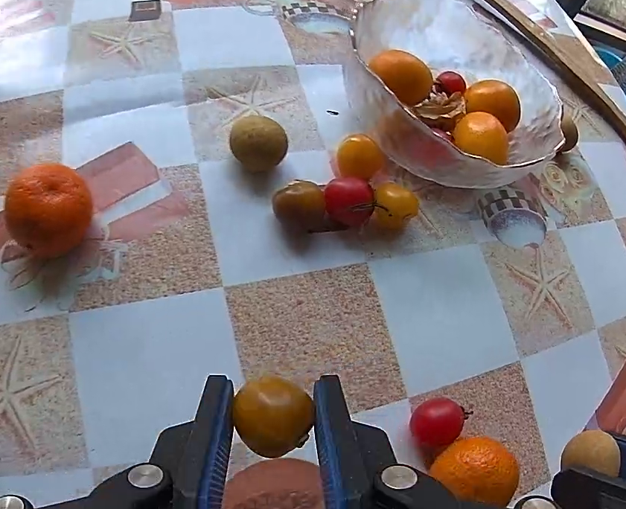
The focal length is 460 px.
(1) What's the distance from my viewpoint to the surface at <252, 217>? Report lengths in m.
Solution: 0.21
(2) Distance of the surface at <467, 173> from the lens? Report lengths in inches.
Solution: 8
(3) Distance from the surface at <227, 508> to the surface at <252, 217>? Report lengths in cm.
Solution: 12
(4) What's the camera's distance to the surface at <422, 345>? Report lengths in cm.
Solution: 20
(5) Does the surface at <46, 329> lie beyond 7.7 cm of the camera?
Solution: Yes.
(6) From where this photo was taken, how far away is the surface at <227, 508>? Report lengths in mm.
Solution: 152
